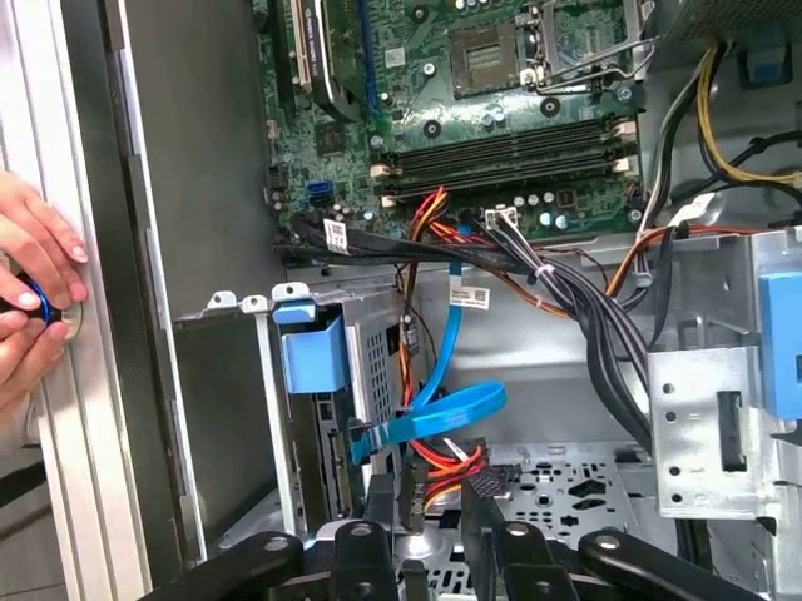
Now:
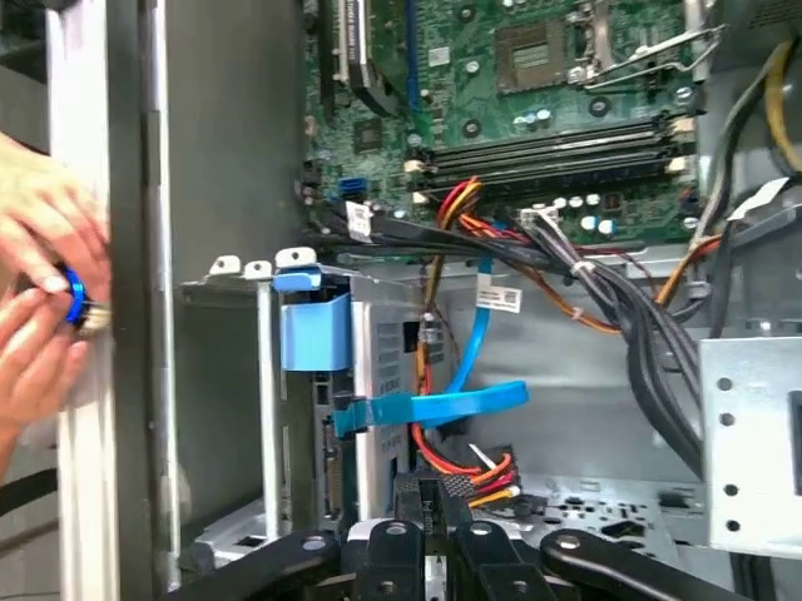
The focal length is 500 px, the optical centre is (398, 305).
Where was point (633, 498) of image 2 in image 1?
[593, 458]
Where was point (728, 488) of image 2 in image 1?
[672, 470]
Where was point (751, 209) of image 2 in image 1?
[686, 219]
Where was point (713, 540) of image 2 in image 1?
[662, 509]
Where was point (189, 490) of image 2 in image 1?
[204, 501]
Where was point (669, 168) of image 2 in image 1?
[616, 168]
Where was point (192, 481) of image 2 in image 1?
[207, 494]
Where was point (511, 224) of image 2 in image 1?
[478, 229]
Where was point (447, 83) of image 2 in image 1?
[405, 84]
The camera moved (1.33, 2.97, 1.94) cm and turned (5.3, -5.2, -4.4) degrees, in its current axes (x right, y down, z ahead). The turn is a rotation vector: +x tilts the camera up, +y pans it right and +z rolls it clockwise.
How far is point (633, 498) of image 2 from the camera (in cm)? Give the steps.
Match in image 1: (593, 458)
Lens distortion: small
Without the rotation = (593, 458) rotated by (-5.3, 5.2, 4.4) degrees = (640, 535)
Shift in y = 535 − 498 = 37 px
Pixels from centre = 535 − 305 = 230 px
Depth = (focal length × move down − pixels from centre × move ahead) ÷ shift = (500 × 2.97 − 230 × 1.94) ÷ 37 = (1485 − 446.2) ÷ 37 = 1038.8 ÷ 37 = 28.1 cm
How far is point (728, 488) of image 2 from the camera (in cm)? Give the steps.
Match in image 1: (672, 470)
Lens distortion: small
Without the rotation = (672, 470) rotated by (-5.3, 5.2, 4.4) degrees = (730, 559)
Shift in y = 559 − 488 = 71 px
Pixels from centre = 559 − 305 = 254 px
Depth = (focal length × move down − pixels from centre × move ahead) ÷ shift = (500 × 2.97 − 254 × 1.94) ÷ 71 = (1485 − 492.76) ÷ 71 = 992.24 ÷ 71 = 14.0 cm
